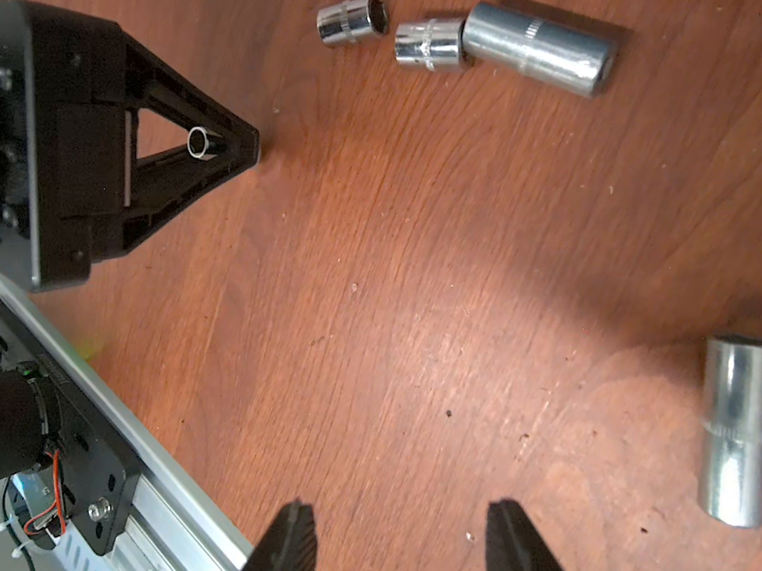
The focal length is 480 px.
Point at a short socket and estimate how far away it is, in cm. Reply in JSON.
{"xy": [357, 19], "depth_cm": 18.3}
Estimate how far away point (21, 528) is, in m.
0.336
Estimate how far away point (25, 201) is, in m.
0.130
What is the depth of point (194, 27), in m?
0.245
